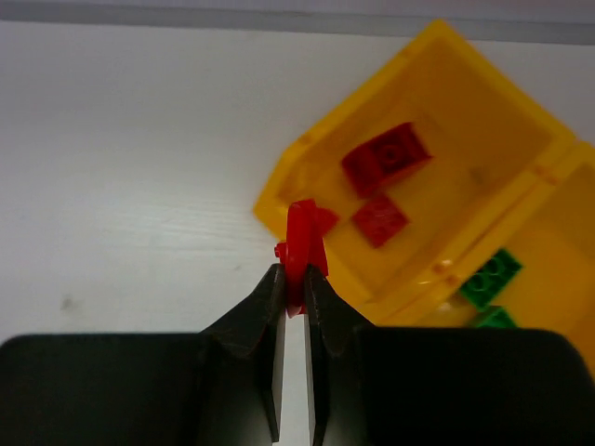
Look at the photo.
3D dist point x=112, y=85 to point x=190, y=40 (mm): 81
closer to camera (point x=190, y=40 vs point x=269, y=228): point x=269, y=228
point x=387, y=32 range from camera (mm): 337
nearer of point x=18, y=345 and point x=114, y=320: point x=18, y=345
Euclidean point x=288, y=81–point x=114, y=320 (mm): 247
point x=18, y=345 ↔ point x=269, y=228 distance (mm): 236
